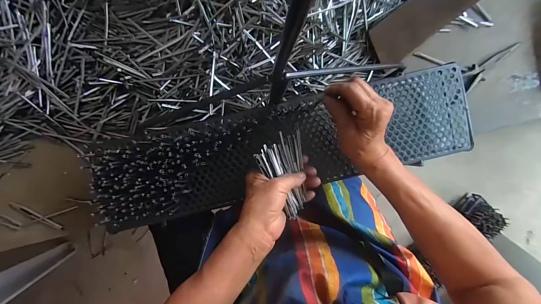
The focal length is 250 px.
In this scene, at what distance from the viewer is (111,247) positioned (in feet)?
3.227

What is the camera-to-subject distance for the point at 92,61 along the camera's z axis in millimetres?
424

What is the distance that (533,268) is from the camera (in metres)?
0.904

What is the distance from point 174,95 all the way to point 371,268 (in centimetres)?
40.8

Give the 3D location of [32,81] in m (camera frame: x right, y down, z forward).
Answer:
(-0.410, -0.122, 0.438)

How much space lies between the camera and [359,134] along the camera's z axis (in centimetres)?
31.8

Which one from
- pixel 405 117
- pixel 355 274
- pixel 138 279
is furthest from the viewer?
pixel 138 279

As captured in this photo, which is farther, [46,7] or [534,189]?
[534,189]

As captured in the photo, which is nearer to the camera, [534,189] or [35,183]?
[35,183]

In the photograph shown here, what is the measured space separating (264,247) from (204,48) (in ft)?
1.022

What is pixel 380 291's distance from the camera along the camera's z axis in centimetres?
33.8

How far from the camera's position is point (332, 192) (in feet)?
1.612

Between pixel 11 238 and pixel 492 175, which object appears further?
pixel 492 175

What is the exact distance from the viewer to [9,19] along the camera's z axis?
1.429 ft

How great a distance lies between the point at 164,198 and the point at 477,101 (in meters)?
0.585

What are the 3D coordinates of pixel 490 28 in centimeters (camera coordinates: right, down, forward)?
(41.2, -23.1, 47.7)

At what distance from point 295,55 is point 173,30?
20.4 cm

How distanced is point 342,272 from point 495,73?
0.474 meters

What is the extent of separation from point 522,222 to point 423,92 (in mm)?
1053

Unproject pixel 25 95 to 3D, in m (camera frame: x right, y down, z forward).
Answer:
(-0.425, -0.097, 0.441)

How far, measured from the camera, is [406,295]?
28.3 cm

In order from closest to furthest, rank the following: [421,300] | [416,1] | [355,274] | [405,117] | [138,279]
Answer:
[421,300], [355,274], [405,117], [416,1], [138,279]

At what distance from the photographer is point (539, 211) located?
1034 mm
